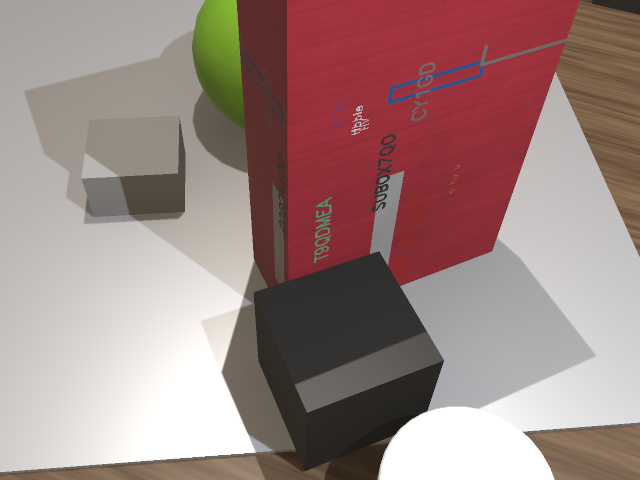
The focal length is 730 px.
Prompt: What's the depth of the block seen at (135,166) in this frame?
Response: 28 cm.

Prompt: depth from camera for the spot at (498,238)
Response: 29 cm.

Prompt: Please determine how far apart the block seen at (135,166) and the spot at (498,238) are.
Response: 15 cm.

